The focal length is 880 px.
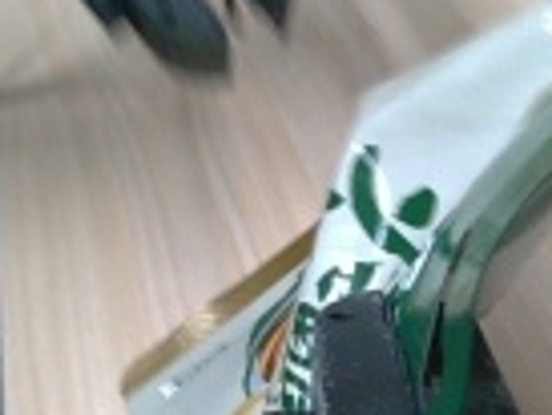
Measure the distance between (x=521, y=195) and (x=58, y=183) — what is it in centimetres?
22.8

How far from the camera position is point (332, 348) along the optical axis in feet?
0.31

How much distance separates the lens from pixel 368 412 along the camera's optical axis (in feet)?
0.27

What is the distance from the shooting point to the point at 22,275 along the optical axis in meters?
0.28

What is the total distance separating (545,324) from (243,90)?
143 millimetres

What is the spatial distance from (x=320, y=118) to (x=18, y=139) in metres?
0.13

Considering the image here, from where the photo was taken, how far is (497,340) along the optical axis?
0.18 metres

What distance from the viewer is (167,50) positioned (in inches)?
6.33

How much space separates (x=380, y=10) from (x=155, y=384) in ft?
0.46

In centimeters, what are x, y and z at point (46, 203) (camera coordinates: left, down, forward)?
(7.8, -0.1, 30.1)

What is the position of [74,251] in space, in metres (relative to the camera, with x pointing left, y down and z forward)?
(0.063, 0.014, 0.277)

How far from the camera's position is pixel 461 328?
0.323ft

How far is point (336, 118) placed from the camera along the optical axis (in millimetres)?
259

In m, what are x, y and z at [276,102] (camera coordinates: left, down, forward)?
(0.000, -0.032, 0.279)

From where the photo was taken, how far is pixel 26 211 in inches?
11.96

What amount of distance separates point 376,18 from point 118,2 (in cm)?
13.9

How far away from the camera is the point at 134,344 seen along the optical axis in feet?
0.78
